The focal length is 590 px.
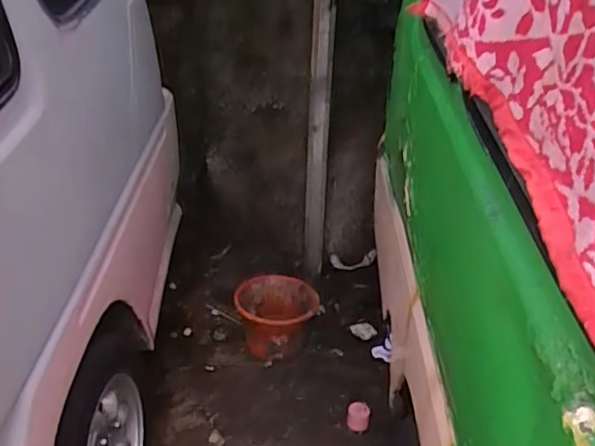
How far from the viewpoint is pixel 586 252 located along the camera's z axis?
0.444m

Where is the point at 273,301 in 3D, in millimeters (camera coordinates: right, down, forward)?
(-79, 258, 1922)

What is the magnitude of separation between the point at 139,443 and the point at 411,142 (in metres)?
0.970

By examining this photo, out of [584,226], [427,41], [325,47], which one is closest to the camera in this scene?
[584,226]

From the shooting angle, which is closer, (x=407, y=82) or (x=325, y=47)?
(x=407, y=82)

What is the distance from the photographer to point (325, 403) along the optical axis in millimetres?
1694

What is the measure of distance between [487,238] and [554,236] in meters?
0.169

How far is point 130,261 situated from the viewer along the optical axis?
1.210 m

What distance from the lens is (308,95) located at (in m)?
1.862

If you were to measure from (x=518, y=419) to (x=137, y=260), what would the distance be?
86.5cm

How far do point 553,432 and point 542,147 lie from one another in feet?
0.833

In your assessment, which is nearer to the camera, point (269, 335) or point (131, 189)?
point (131, 189)

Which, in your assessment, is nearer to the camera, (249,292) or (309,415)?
(309,415)

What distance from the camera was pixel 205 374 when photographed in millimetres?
1849

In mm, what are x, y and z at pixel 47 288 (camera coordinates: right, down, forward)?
(-386, 101, 888)

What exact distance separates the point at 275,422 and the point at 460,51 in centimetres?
120.6

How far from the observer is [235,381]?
1798mm

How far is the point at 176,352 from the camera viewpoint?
6.318ft

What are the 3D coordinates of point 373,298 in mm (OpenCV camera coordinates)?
(260, 261, 2036)

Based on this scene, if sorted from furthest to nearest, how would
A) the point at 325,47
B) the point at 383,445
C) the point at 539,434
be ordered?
the point at 325,47 > the point at 383,445 > the point at 539,434

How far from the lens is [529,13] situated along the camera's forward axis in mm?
626

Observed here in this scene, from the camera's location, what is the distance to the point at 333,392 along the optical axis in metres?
1.714

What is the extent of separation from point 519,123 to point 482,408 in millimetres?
325
